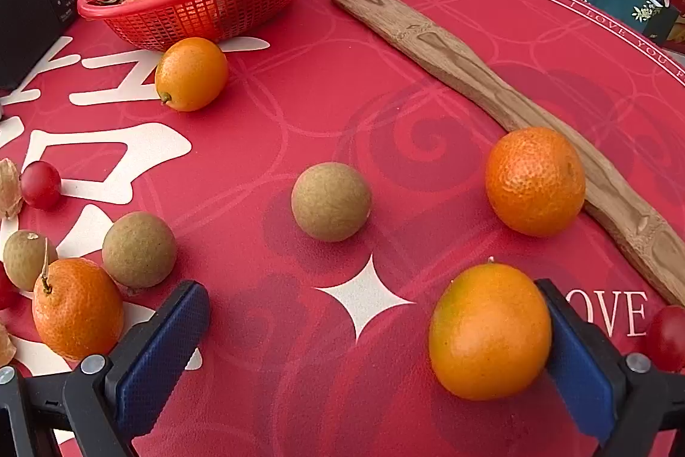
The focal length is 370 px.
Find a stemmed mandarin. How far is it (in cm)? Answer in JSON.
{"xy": [77, 307], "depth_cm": 8.1}
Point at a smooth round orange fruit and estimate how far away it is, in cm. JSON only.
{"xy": [489, 332], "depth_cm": 7.8}
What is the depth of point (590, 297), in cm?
10.9
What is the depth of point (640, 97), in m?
0.174
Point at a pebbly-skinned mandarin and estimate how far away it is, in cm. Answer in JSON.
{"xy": [534, 181], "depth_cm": 10.1}
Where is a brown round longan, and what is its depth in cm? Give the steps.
Pixel: (331, 201)
Edge pixels: (290, 202), (371, 202)
Apparent span = 371 - 290 = 81 px
Physical span ~ 2.5 cm
Depth = focal length * physical span / apparent span = 370 * 2.5 / 81 = 11.4 cm
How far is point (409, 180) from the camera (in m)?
0.138
